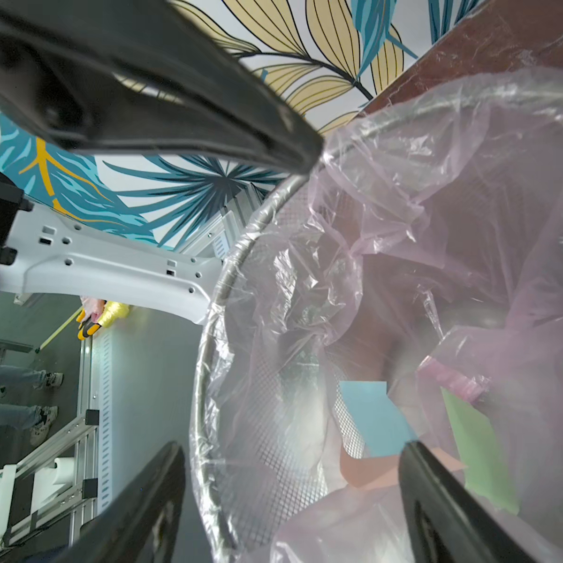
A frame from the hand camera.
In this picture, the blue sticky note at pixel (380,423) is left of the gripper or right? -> right
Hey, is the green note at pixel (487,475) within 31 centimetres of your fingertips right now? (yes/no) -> yes
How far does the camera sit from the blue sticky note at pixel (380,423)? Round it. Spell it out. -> twenty-seven centimetres
